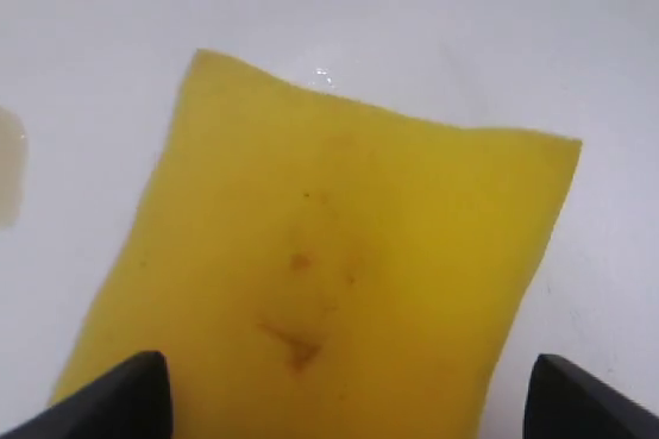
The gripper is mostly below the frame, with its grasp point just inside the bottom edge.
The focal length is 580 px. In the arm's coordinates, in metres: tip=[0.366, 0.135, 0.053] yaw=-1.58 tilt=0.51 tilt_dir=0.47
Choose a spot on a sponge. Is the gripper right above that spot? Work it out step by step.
Sponge: at (331, 296)
Going straight down, the gripper lands at: (359, 416)
Gap right in the image ≈ -0.007 m
Gap up in the image ≈ 0.027 m
Image right, in the arm's axes = (cos(yaw), sin(yaw)) = (cos(-1.58), sin(-1.58)) = (-0.009, -1.000)
Image up, in the arm's axes = (-sin(yaw), cos(yaw)) = (1.000, -0.009)
Move = gap right × image right + gap up × image up = -0.007 × (-0.009, -1.000) + 0.027 × (1.000, -0.009) = (0.027, 0.007) m
New position = tip + move = (0.366, 0.135) + (0.027, 0.007) = (0.393, 0.142) m
Length of the move = √(0.027² + 0.007²) = 0.028 m
Lined up (within 0.02 m)? 0.028 ≥ 0.02, so no
